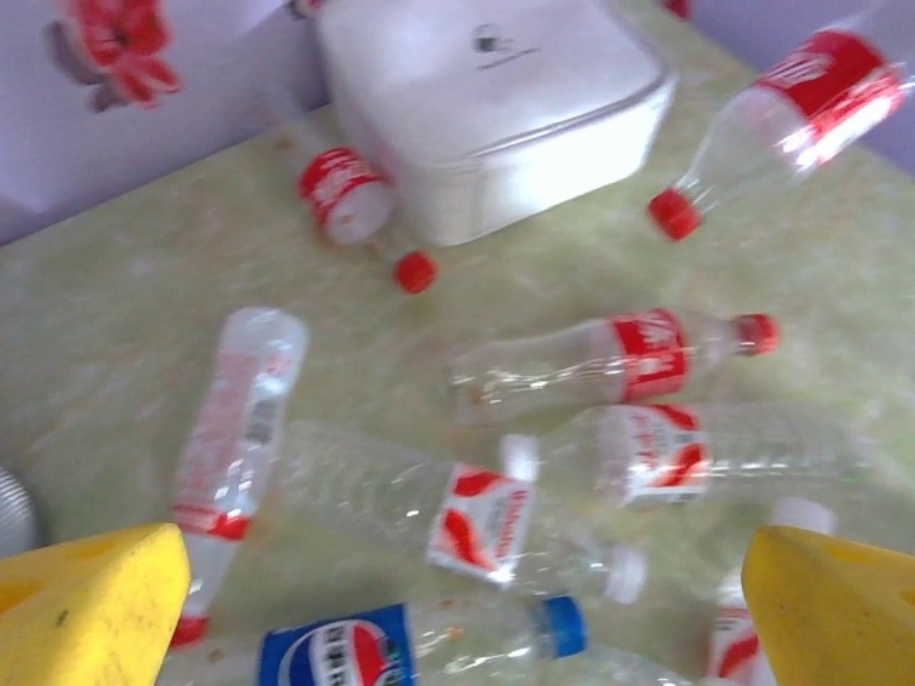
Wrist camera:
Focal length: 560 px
Q: Imagine showing someone this image flipped left-to-right; which object would they see farther left, the white cap at 519,449 or the bottle at 844,82?
A: The bottle.
Q: To put the white cap at 519,449 on the opposite side of the bottle at 844,82 in the camera's view, should it be moved left or right?
A: Right.
